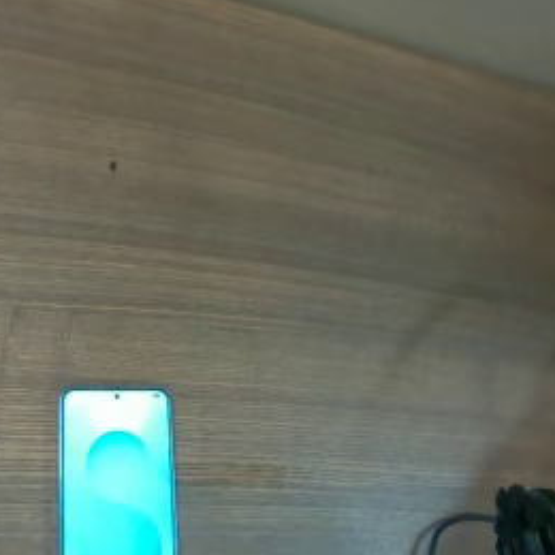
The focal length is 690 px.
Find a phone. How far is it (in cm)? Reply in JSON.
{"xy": [118, 500], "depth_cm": 41.1}
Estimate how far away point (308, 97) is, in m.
0.57
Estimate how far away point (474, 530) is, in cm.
50.3
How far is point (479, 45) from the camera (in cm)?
63.3
